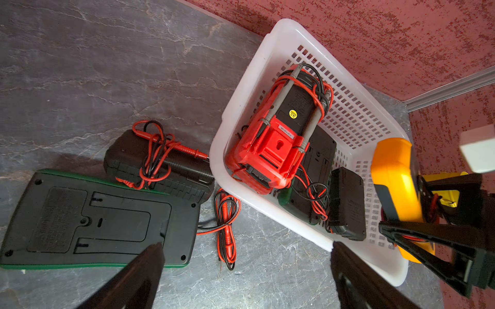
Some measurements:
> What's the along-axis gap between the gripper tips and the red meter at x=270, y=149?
127 mm
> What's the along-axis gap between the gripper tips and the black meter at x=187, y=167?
107 mm
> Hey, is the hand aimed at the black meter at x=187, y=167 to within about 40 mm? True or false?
false
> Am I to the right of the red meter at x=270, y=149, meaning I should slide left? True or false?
false
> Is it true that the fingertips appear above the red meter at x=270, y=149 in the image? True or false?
false
